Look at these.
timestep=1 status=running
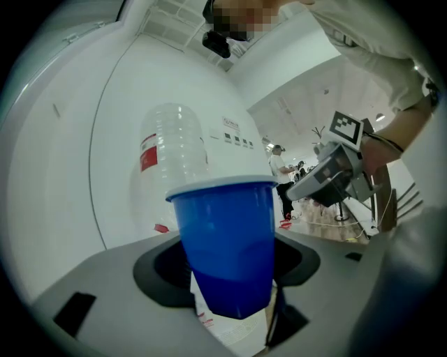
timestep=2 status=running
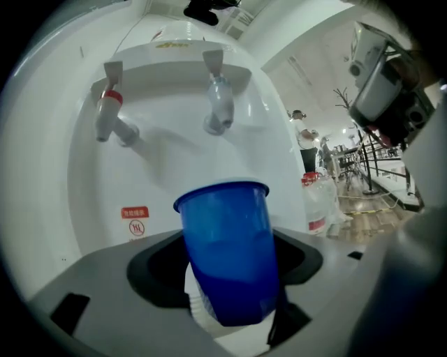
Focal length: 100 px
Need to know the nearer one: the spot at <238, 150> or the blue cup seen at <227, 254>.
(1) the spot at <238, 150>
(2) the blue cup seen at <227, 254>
(2)
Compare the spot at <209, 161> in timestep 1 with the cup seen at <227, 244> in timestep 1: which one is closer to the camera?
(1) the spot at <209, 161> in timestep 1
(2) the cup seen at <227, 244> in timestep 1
(2)
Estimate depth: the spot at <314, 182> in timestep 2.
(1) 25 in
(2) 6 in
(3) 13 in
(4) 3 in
(1)
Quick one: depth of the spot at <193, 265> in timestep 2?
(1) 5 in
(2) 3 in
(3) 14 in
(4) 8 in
(2)
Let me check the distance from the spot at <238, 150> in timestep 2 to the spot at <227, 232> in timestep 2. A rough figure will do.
4 in
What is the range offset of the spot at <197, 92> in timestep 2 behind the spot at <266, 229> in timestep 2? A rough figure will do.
2 in
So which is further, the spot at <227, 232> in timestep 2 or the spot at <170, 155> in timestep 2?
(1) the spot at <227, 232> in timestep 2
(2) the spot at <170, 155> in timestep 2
(2)
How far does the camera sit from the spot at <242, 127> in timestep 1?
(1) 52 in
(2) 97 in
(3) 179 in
(1)
